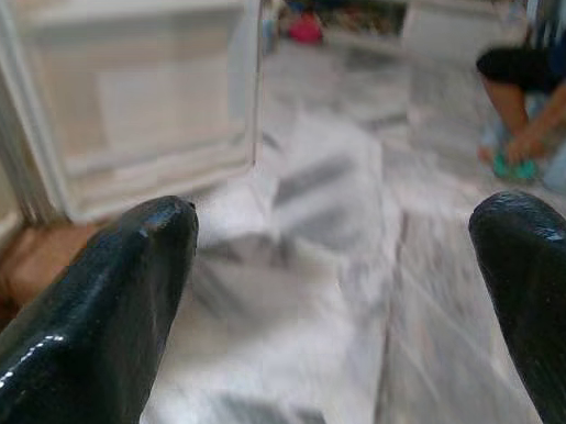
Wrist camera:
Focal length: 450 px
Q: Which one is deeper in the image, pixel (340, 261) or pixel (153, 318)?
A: The farther one is pixel (340, 261).
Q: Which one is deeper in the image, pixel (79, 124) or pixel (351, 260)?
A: The farther one is pixel (351, 260).
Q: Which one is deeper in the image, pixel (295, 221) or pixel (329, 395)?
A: The farther one is pixel (295, 221).
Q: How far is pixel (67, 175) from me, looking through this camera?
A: I'd say 0.706 metres.
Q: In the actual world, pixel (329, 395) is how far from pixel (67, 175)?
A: Approximately 0.607 metres.
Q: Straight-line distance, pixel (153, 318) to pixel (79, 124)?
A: Estimated: 0.690 metres.
